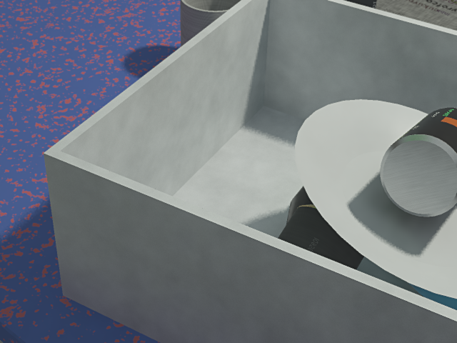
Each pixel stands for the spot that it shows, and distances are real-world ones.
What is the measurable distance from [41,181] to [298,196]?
0.30 meters

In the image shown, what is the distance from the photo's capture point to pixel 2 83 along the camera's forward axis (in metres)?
1.09

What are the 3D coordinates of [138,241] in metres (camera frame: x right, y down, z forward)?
(-0.075, 0.059, 0.690)

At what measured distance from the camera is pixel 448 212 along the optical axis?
778 millimetres

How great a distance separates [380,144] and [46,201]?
36.4cm

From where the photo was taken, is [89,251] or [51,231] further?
[51,231]

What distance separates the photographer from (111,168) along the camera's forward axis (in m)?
0.78

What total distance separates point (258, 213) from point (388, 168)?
20.9cm

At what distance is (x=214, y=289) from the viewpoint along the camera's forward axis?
2.203 ft

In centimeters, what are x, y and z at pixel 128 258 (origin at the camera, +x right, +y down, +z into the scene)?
(-8.6, 7.4, 70.9)

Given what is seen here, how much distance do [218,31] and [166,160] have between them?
0.483 ft

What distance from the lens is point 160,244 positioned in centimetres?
67.6

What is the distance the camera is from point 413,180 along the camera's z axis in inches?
28.03

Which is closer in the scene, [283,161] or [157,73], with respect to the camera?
[157,73]

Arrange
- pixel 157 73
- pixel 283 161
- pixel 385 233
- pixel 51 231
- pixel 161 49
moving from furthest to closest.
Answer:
pixel 161 49
pixel 283 161
pixel 51 231
pixel 157 73
pixel 385 233

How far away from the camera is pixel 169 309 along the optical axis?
0.72 m

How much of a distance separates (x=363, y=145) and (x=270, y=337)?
0.23 metres

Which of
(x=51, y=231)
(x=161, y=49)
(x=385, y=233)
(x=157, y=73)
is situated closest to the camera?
(x=385, y=233)

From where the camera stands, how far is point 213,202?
0.91 m

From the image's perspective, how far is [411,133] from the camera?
71.2 centimetres

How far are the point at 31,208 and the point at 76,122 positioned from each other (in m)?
0.17

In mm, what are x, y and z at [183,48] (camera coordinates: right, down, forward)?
(-46, -123, 835)

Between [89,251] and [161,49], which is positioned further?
[161,49]
